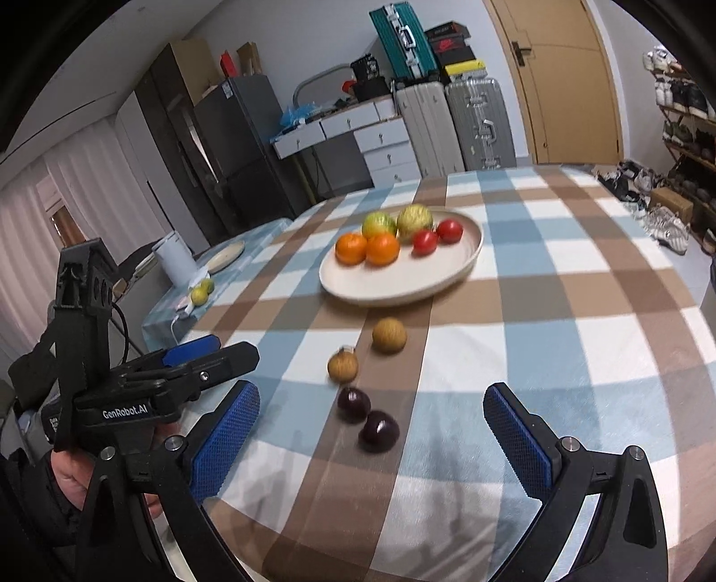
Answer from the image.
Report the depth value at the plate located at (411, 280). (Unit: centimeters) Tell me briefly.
Roughly 30.2 centimeters from the viewpoint.
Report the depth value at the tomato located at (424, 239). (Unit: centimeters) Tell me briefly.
Roughly 31.8 centimeters from the viewpoint.
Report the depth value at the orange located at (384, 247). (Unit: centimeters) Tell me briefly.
Roughly 32.4 centimeters from the viewpoint.
